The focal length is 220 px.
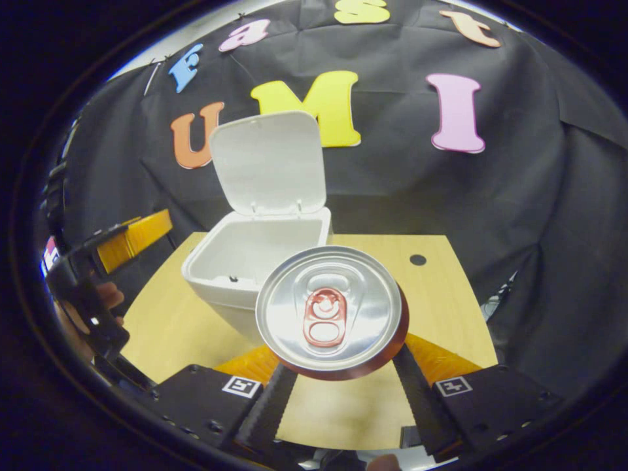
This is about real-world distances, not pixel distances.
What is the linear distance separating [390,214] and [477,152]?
0.38m

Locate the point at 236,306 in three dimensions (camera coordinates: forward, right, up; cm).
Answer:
(25.1, -10.7, -10.4)

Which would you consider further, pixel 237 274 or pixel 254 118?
pixel 237 274

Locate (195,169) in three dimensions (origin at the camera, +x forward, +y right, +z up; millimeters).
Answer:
(734, -512, 310)

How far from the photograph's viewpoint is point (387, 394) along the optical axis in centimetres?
27.5

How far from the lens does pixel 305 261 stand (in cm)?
10.7

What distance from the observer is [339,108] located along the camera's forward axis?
19.85 inches

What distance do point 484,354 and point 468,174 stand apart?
581mm

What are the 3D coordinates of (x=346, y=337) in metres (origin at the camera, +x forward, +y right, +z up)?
(0.078, 0.012, -0.049)

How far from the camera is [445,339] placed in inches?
13.70

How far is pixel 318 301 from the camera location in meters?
0.09

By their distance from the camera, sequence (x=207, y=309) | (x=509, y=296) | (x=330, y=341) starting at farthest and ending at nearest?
(x=509, y=296), (x=207, y=309), (x=330, y=341)

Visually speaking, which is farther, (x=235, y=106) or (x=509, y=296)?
(x=509, y=296)

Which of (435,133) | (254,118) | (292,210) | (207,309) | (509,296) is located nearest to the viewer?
(254,118)

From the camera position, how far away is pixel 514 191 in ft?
1.43

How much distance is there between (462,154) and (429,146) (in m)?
0.10

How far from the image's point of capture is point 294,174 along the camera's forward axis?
320mm

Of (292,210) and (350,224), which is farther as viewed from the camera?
(350,224)

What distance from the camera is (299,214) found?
1.208 ft

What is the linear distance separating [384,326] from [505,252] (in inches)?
33.58

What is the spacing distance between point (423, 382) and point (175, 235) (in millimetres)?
1278

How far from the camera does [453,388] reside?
0.04 m

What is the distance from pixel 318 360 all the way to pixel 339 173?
2.027 ft
